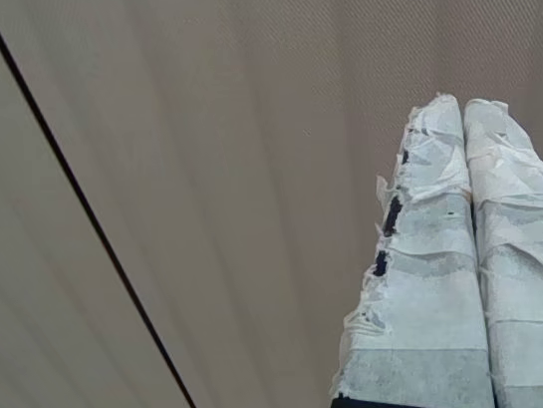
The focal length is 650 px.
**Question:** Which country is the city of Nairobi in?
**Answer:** Nairobi is in Kenya.

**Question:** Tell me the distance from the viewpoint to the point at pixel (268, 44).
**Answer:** 293 mm

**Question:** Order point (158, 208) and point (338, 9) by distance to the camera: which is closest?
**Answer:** point (338, 9)

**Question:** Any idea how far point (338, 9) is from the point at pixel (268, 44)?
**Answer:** 37 mm

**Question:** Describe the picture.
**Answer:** Two gripper fingers wrapped in worn, whitish tape point up in front of a plain beige-grey surface with faint bands and a thin dark diagonal line.

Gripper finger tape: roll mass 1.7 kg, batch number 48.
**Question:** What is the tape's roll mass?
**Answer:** 1.7 kg

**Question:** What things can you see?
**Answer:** Two tape-wrapped gripper fingers and a beige-grey surface crossed by a thin dark line.

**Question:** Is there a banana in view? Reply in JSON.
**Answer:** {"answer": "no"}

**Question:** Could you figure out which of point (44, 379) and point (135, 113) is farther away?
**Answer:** point (44, 379)

